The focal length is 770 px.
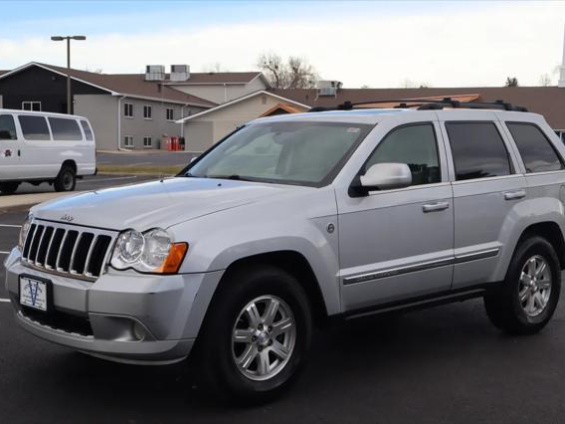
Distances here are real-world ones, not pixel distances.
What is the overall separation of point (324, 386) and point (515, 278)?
2063mm

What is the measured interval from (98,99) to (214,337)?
184 ft

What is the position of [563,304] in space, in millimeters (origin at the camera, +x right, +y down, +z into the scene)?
(2787, 913, 7611)

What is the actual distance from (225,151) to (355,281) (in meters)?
1.70

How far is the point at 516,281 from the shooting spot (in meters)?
6.17

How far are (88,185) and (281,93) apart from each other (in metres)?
43.1

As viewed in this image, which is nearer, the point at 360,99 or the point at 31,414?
the point at 31,414

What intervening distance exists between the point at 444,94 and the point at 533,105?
26.1 feet

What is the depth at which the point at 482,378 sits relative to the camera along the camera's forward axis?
5.19 m

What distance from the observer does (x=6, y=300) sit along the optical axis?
7.52 meters

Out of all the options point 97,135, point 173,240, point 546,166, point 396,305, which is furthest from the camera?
point 97,135

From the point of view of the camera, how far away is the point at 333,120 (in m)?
5.67

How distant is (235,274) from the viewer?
4.51m

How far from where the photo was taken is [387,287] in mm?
5215

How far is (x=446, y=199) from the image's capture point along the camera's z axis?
18.4 feet

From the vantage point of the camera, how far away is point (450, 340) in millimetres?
6197

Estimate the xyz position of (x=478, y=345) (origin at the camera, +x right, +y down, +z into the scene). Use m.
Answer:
(1.55, 1.05, 6.06)

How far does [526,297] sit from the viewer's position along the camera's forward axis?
6377mm

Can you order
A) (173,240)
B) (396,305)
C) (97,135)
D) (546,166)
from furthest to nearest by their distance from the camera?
(97,135)
(546,166)
(396,305)
(173,240)

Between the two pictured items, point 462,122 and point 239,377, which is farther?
point 462,122

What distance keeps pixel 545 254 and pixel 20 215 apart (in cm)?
1133

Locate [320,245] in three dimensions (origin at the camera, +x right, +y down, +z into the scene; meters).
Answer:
(0.24, 0.21, 4.81)

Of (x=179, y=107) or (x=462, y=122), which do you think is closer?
(x=462, y=122)
